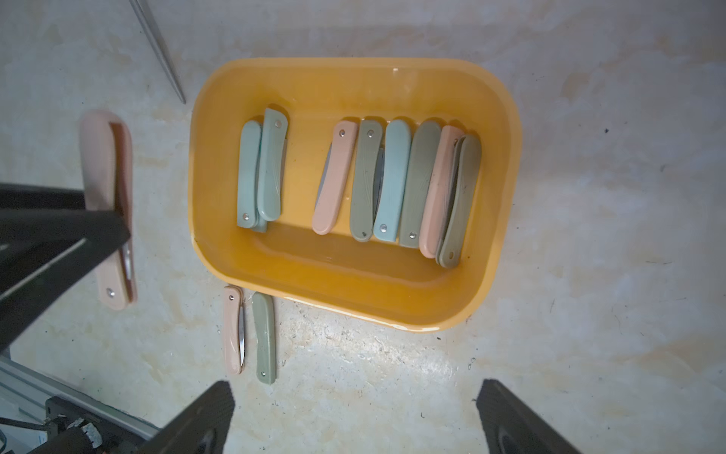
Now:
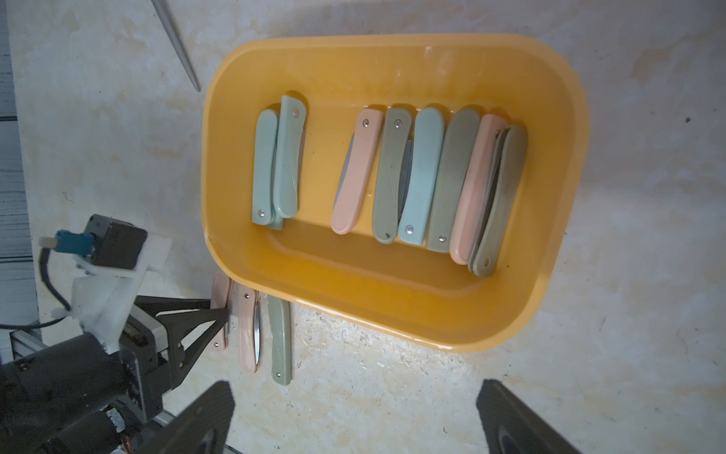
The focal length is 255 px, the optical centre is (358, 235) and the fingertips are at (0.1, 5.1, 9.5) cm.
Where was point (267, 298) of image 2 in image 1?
[252, 298]
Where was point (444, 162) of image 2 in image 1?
[412, 167]
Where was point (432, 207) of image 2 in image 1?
[403, 208]
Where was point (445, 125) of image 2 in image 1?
[411, 135]
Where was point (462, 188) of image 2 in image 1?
[428, 190]
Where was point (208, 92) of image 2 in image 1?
[194, 105]
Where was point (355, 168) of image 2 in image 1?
[333, 174]
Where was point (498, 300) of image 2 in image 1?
[461, 286]
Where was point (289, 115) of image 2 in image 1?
[272, 126]
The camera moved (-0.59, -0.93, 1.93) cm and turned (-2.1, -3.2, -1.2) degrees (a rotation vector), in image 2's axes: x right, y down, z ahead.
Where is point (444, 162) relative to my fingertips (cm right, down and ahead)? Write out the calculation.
Same point in image 1: (412, 167)
Lens distortion: small
With the camera's turn undone = (412, 167) rotated by (2.1, 3.2, 1.2) degrees = (429, 157)
Shift in x = 429 − 444 = -15 px
Pixels from centre = 429 − 358 = 71 px
Depth = (focal length × move right − pixels from centre × move ahead) / shift = (255 × (-0.59) − 71 × 1.93) / (-15) = (-150.45 − 137.03) / (-15) = -287.48 / (-15) = 19.2 cm
Right of the camera ≈ 6.5 cm
Down from the camera ≈ -5.2 cm
From the fingertips = (right, down, depth) − fingertips = (6.5, -5.2, 19.2) − (0.1, 5.1, 9.5) = (6.4, -10.3, 9.7) cm
Is that point where the fingertips would close? no
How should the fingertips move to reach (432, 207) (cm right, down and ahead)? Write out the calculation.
Same point in image 1: (403, 208)
Lens distortion: small
With the camera's turn undone = (403, 208) rotated by (2.1, 3.2, 1.2) degrees = (419, 199)
Shift in x = 419 − 432 = -13 px
Pixels from centre = 419 − 358 = 61 px
Depth = (focal length × move right − pixels from centre × move ahead) / shift = (255 × (-0.59) − 61 × 1.93) / (-13) = (-150.45 − 117.73) / (-13) = -268.18 / (-13) = 20.6 cm
Right of the camera ≈ 6.0 cm
Down from the camera ≈ -2.1 cm
From the fingertips = (right, down, depth) − fingertips = (6.0, -2.1, 20.6) − (0.1, 5.1, 9.5) = (5.9, -7.2, 11.1) cm
Is that point where the fingertips would close? no
